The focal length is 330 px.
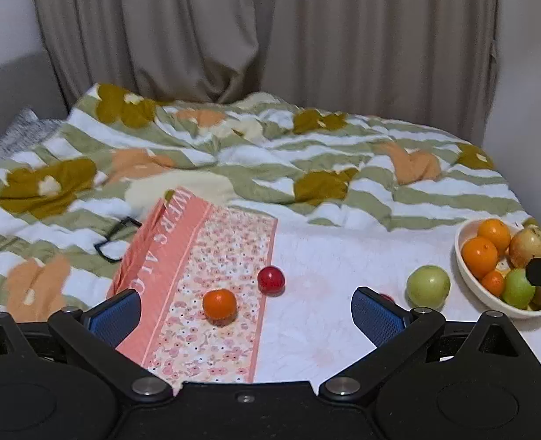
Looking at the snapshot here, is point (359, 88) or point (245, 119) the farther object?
point (359, 88)

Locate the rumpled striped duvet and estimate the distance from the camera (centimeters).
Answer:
(202, 155), 99.7 centimeters

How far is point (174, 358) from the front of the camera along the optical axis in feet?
1.021

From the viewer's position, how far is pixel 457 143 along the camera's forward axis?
1.164 m

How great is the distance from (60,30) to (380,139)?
1527 mm

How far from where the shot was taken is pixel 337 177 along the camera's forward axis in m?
0.930

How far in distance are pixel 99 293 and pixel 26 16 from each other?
1.454 meters

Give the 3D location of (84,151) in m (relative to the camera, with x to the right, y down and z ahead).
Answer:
(-0.617, -0.229, 0.955)

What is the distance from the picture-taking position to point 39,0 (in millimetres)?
1021

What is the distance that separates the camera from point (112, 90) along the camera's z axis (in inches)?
41.32

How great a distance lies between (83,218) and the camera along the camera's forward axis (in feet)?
2.502

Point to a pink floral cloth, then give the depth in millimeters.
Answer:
(210, 262), 423 millimeters

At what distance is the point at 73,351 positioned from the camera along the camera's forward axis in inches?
2.78

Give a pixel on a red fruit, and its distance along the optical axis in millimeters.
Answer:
(270, 279), 379 millimeters

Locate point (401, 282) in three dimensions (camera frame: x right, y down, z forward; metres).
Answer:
(0.172, 0.081, 0.401)

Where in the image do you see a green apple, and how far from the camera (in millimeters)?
[428, 286], 344 millimeters

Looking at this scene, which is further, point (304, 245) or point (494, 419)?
point (304, 245)

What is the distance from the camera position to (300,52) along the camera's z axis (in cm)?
133.2

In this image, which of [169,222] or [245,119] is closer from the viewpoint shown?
[169,222]

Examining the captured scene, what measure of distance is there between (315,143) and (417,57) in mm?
731

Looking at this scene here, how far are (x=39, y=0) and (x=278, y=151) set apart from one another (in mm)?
1403
